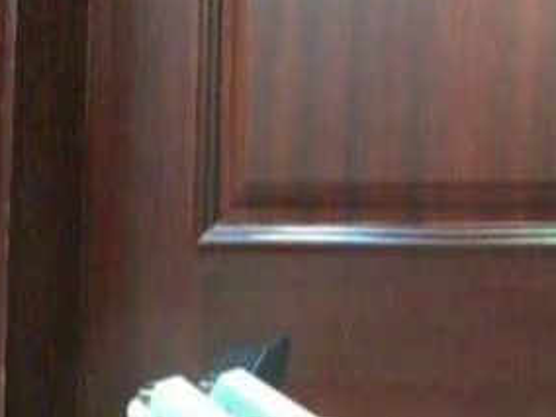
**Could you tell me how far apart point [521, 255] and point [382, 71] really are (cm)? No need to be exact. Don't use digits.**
Eighteen centimetres

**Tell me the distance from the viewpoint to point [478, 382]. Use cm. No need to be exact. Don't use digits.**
Fifty-five centimetres

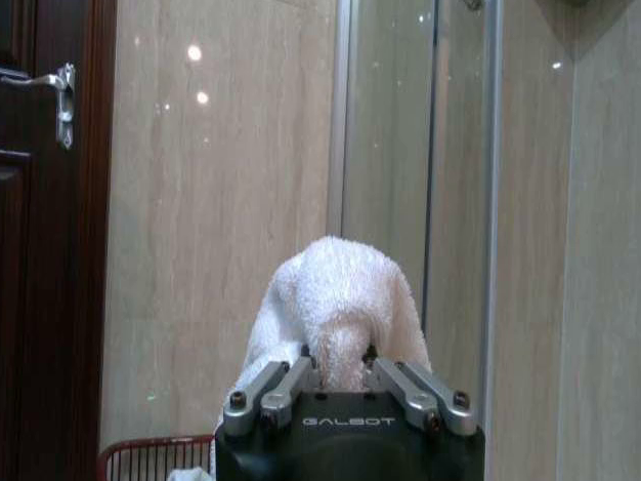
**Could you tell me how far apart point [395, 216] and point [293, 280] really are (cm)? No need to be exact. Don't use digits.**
Seventy-one centimetres

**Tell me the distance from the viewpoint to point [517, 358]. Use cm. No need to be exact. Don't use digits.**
One hundred four centimetres

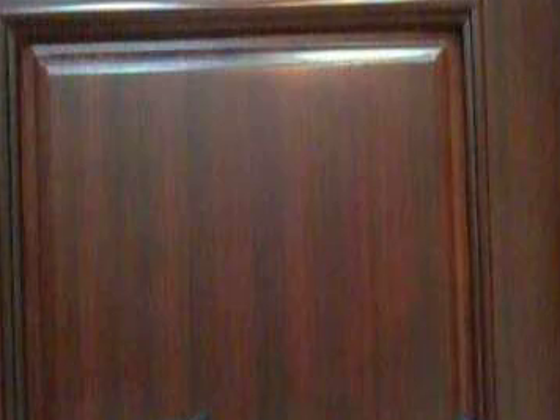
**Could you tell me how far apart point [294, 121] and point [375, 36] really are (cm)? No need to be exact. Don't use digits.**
Ten centimetres

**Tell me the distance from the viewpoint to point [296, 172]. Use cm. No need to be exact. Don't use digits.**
Forty-seven centimetres

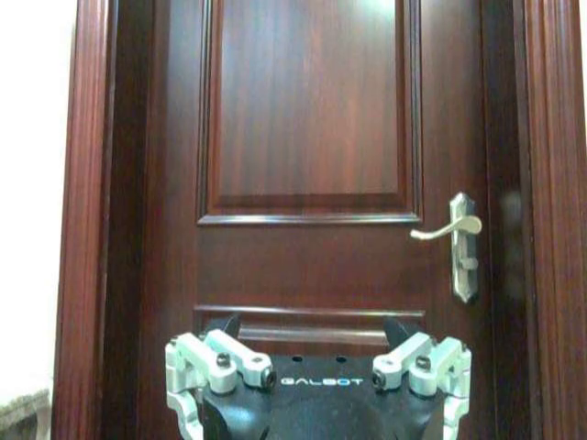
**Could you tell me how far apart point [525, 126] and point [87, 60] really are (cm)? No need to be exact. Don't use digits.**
Seventy-four centimetres

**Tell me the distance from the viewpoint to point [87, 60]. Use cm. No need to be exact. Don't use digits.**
Fifty-three centimetres

